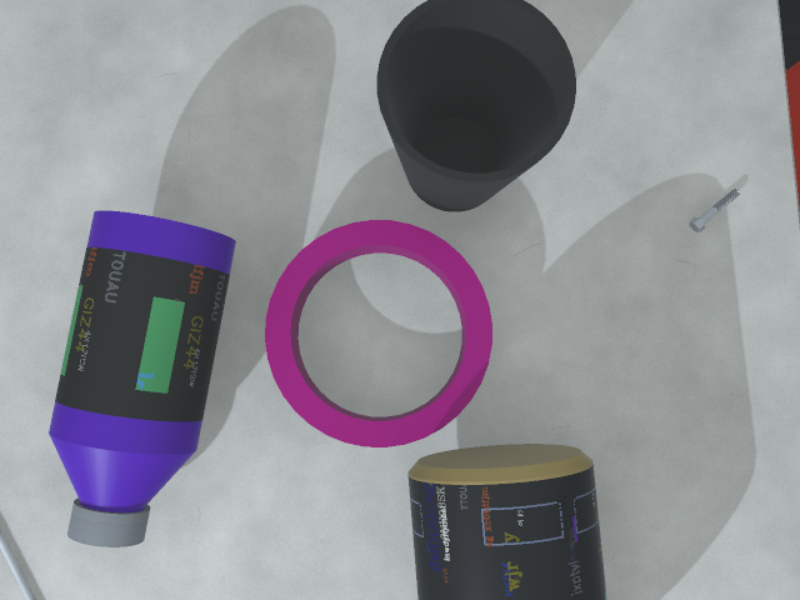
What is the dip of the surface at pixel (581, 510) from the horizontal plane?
45°

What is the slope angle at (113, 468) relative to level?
35°

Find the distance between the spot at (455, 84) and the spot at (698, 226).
5.1 inches

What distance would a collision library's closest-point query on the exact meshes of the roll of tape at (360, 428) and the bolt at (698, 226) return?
4.1 inches

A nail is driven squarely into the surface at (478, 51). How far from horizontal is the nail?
6°

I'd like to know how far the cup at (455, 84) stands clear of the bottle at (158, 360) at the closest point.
3.1 inches

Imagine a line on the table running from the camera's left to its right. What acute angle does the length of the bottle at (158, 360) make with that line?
81°

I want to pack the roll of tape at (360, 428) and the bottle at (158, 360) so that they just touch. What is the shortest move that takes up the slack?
0.7 inches

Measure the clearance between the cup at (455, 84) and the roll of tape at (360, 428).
0.5 inches

